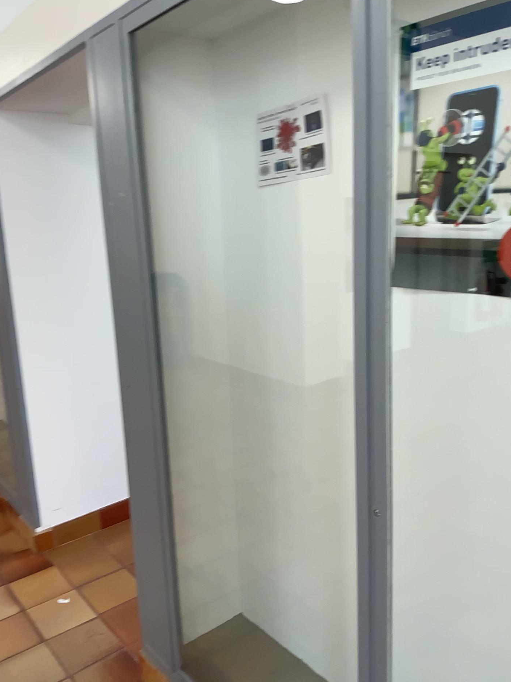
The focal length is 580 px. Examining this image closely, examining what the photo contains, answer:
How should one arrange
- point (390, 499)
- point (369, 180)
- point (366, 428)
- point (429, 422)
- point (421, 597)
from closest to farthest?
point (369, 180)
point (366, 428)
point (390, 499)
point (429, 422)
point (421, 597)

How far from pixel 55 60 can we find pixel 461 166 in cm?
143

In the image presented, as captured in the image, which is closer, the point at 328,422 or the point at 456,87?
the point at 456,87

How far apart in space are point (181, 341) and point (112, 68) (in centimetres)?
86

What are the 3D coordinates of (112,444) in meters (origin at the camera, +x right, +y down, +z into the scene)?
(-0.79, 0.57, 3.21)

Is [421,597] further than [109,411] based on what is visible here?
No

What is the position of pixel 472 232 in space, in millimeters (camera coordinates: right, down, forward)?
(466, -233, 1241)

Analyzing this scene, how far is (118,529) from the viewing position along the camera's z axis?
3.15m

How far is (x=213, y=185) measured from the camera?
6.36ft

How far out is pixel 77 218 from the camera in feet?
9.66

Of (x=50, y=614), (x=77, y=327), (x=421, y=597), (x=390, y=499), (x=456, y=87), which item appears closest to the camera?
(x=390, y=499)

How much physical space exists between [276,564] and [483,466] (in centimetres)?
97

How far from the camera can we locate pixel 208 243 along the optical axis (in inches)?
78.1

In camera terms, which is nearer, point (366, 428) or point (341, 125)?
point (366, 428)

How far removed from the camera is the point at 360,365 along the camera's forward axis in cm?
106

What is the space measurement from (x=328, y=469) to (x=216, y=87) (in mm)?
1246

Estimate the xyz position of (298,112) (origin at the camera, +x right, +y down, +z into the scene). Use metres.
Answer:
(0.12, -0.63, 1.58)

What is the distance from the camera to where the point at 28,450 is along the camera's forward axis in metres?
2.89

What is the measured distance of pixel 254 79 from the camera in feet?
5.58

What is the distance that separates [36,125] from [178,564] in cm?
205

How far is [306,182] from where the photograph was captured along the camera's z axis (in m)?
1.61

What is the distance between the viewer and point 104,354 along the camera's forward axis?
10.3 feet

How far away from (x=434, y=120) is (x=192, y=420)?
4.09ft
